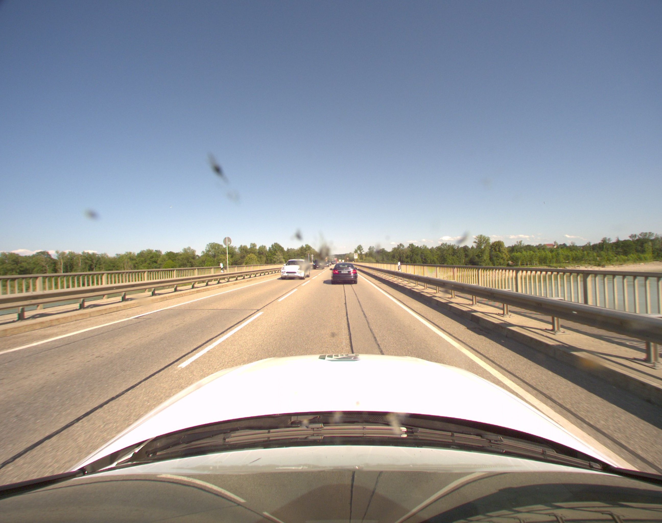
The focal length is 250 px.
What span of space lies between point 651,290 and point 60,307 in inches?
538

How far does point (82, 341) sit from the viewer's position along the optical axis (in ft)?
15.8

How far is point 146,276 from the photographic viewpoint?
35.9ft

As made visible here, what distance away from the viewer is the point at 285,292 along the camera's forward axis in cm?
1174

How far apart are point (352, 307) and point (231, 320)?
350cm

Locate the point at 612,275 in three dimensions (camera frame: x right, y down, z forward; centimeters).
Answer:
(504, 28, 450)

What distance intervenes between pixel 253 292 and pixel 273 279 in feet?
27.7

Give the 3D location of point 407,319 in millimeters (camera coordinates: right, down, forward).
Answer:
(1781, 1460, 6124)

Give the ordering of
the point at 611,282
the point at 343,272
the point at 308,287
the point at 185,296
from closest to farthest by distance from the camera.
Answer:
the point at 611,282 → the point at 185,296 → the point at 308,287 → the point at 343,272

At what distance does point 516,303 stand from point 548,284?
190cm

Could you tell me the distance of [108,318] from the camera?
6609 mm

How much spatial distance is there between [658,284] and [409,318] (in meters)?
4.13

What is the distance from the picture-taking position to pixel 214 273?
16.8 meters

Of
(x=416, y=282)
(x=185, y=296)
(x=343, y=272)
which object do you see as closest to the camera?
(x=185, y=296)

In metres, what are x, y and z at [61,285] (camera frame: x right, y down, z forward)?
(-8.41, 0.76, 7.60)

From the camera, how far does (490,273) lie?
320 inches

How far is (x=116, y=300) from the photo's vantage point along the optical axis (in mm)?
8688

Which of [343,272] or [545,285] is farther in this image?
[343,272]

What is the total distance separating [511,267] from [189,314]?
924 centimetres

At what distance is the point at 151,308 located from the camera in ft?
25.8

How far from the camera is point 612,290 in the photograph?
438 cm

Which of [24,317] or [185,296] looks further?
[185,296]

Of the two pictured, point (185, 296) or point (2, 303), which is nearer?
point (2, 303)
